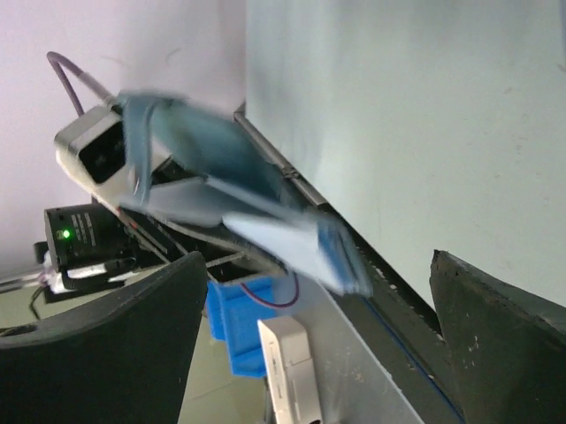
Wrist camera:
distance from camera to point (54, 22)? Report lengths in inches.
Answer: 24.2 inches.
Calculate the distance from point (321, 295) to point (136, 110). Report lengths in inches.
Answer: 18.0 inches.
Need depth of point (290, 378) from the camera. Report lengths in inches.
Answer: 26.4 inches.
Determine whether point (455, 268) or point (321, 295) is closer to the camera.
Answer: Point (455, 268).
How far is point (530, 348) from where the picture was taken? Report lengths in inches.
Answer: 2.9 inches.
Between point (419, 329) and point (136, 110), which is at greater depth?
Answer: Point (419, 329).
